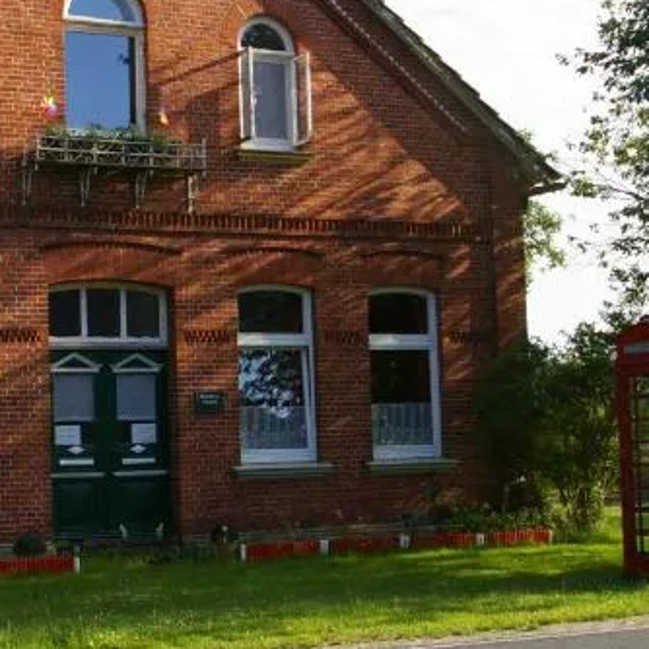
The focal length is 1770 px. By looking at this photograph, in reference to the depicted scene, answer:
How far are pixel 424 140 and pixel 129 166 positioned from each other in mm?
5000

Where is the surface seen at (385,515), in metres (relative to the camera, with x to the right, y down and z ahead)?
(0.80, 2.53, 23.58)

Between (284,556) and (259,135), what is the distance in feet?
18.8

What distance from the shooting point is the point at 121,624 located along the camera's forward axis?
14642 mm

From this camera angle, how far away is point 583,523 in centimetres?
2403

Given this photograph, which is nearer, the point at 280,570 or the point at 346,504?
the point at 280,570

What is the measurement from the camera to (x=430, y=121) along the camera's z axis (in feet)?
81.0

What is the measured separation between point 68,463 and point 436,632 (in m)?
8.55

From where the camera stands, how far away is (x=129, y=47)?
73.3ft

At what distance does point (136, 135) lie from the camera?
21593 mm

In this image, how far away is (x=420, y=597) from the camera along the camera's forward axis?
1671 cm

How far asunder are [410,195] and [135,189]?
167 inches

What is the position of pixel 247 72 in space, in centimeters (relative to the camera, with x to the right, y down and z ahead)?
(-100, -329, 2303)

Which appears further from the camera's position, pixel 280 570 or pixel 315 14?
pixel 315 14

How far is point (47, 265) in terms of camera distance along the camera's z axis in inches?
839

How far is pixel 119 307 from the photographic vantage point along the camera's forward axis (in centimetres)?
2216

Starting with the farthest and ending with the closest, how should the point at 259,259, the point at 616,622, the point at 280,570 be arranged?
the point at 259,259
the point at 280,570
the point at 616,622

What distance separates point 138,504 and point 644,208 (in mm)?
7387

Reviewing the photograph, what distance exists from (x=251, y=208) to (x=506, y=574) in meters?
6.28

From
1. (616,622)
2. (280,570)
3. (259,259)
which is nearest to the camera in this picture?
(616,622)

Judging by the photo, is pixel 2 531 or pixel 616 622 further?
pixel 2 531

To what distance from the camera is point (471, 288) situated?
2466 cm

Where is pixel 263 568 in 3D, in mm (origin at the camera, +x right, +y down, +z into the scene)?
(-679, 2693, 19692)
